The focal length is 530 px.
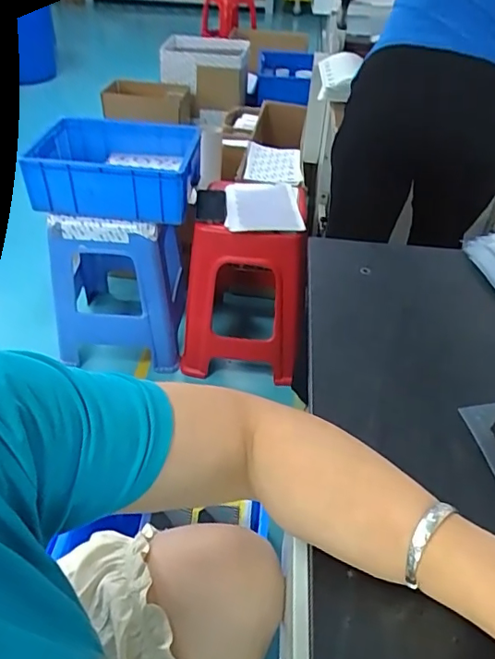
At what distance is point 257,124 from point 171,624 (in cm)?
190.7

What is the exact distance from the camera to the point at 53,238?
52.02 inches

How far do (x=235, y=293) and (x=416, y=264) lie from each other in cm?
112.1

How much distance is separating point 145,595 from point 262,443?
0.18 m

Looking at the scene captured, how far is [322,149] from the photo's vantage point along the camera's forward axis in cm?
142.9

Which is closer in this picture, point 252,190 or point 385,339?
point 385,339

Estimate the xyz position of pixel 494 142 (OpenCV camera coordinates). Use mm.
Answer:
(486, -368, 1041)

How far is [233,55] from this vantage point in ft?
7.65

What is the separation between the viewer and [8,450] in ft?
0.92

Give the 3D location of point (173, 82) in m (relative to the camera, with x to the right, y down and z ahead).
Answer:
(-0.359, -1.194, 2.559)

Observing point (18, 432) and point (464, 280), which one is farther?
point (464, 280)

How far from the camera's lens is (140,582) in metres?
0.46

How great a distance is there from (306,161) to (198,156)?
391 millimetres

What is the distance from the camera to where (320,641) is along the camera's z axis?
1.094 ft

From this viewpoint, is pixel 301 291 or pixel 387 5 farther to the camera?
pixel 387 5

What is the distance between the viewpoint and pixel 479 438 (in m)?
0.45

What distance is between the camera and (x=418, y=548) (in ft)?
1.10

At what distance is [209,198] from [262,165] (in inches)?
12.26

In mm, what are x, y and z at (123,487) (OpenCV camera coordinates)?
(-82, 104, 348)

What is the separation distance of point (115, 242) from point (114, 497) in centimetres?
102.9

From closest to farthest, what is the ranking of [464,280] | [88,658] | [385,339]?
[88,658] → [385,339] → [464,280]

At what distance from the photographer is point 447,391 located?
18.83 inches

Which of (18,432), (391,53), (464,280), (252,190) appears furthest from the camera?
(252,190)
